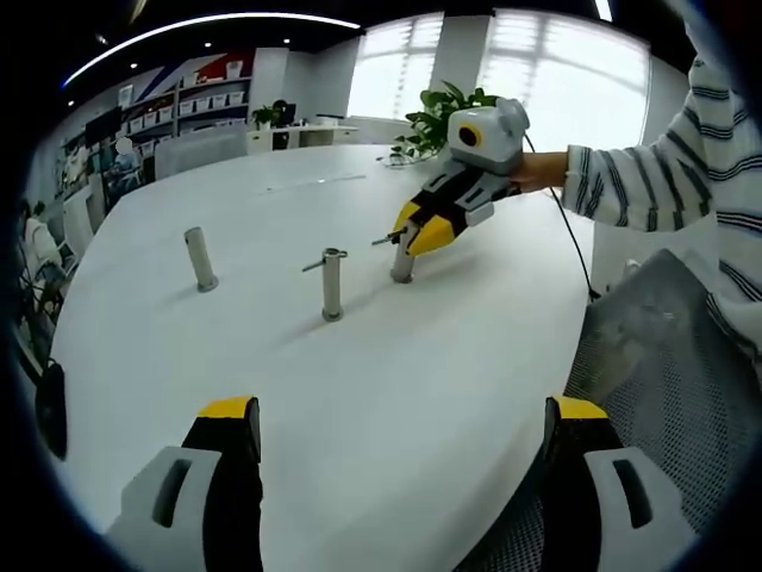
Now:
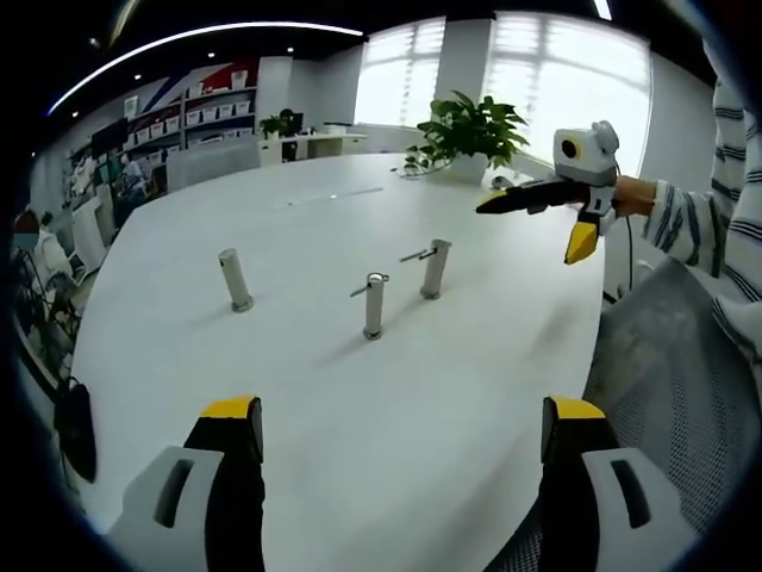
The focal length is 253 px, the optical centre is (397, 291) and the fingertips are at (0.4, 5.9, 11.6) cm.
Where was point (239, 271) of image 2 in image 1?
[204, 250]
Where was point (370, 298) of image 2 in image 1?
[327, 275]
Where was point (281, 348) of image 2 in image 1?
[240, 327]
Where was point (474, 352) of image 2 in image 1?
[443, 338]
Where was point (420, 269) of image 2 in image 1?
[391, 253]
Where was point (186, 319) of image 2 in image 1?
[154, 300]
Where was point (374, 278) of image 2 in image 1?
[329, 253]
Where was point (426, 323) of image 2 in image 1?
[393, 306]
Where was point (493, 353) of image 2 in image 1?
[464, 340]
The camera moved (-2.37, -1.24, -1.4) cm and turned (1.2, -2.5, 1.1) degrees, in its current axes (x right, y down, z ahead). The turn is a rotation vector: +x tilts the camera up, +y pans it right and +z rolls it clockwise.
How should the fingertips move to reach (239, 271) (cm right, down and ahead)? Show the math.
Match in image 1: (204, 250)
Lens distortion: too large to triangulate
Depth ≈ 21.6 cm
Right of the camera ≈ -15.7 cm
Down from the camera ≈ -2.0 cm
From the fingertips = (right, down, depth) - fingertips = (-15.7, -2.0, 21.6) - (0.4, 5.9, 11.6) = (-16.1, -7.9, 10.0) cm
Between the fingers? no
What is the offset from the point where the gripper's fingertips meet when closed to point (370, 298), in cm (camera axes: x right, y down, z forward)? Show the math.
Match in image 1: (327, 275)
Lens distortion: too large to triangulate
Depth ≈ 20.3 cm
Right of the camera = (x - centre x) × depth / focal length = (370 - 397) × 20.3 / 253 = -2.2 cm
Down from the camera = (y - centre y) × depth / focal length = (298 - 291) × 20.3 / 253 = 0.6 cm
From the fingertips = (right, down, depth) - fingertips = (-2.2, 0.6, 20.3) - (0.4, 5.9, 11.6) = (-2.6, -5.3, 8.7) cm
Between the fingers? no
